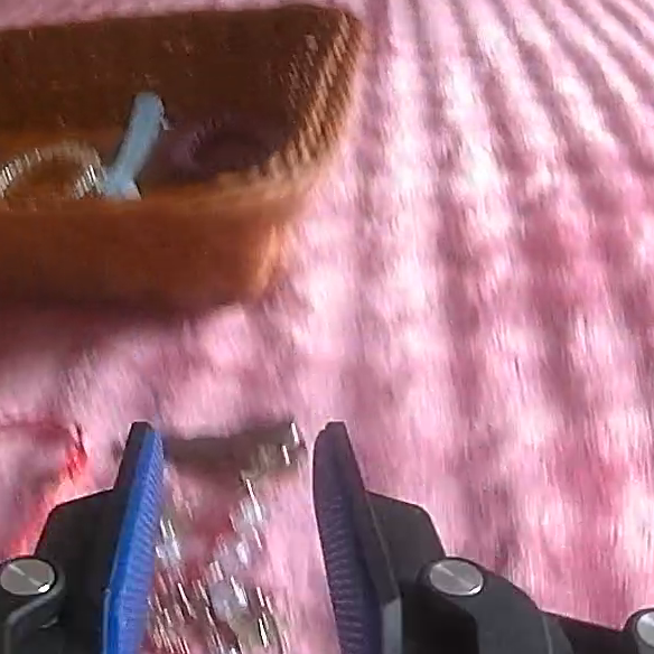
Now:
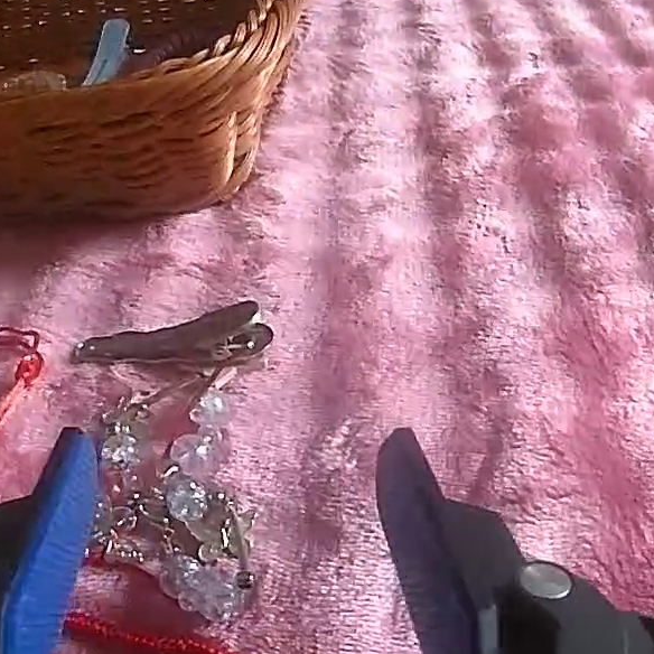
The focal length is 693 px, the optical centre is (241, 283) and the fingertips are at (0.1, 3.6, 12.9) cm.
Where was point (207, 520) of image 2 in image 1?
[247, 618]
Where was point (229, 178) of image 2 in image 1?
[263, 282]
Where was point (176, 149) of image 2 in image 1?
[217, 259]
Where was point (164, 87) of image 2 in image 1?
[220, 212]
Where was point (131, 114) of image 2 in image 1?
[178, 230]
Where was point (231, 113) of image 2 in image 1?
[272, 227]
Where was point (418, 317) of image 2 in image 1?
[437, 434]
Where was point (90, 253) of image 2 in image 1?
[126, 343]
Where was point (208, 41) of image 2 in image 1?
[251, 143]
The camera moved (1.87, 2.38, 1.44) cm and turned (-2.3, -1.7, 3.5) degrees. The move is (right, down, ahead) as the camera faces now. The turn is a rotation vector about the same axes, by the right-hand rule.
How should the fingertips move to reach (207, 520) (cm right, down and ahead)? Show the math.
Same point in image 1: (247, 618)
Lens distortion: significant, but it mostly cancels in the depth
Corrected for the turn = (247, 618) rotated by (2.3, 1.7, -3.5) degrees = (287, 583)
Parallax in x = 287 - 207 = 80 px
Pixels from centre = 287 - 241 = 46 px
Depth = (focal length × move right - pixels from centre × move ahead) / parallax = (693 × 1.87 - 46 × 1.44) / 80 = (1295.91 - 66.24) / 80 = 1229.67 / 80 = 15.4 cm
Right of the camera ≈ -0.8 cm
Down from the camera ≈ 5.5 cm
Offset = (right, down, depth) - fingertips = (-0.8, 5.5, 15.4) - (0.1, 3.6, 12.9) = (-0.9, 1.9, 2.5) cm
Is that point where the fingertips would close? no
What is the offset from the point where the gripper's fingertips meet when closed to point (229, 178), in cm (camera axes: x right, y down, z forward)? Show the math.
Same point in image 1: (263, 282)
Lens distortion: small
Corrected for the turn = (263, 282) rotated by (2.3, 1.7, -3.5) degrees = (283, 252)
Parallax in y = 252 - 178 = 74 px
Pixels from centre = 252 - 283 = -31 px
Depth = (focal length × move down - pixels from centre × move ahead) / parallax = (693 × 2.38 - (-31) × 1.44) / 74 = (1649.34 - (-44.64)) / 74 = 1693.98 / 74 = 22.9 cm
Right of the camera = (x - centre x) × depth / focal length = (229 - 241) × 22.9 / 693 = -0.4 cm
Down from the camera = (y - centre y) × depth / focal length = (178 - 283) × 22.9 / 693 = -3.5 cm
Offset = (right, down, depth) - fingertips = (-0.4, -3.5, 22.9) - (0.1, 3.6, 12.9) = (-0.5, -7.1, 10.0) cm
Is that point where the fingertips would close? no
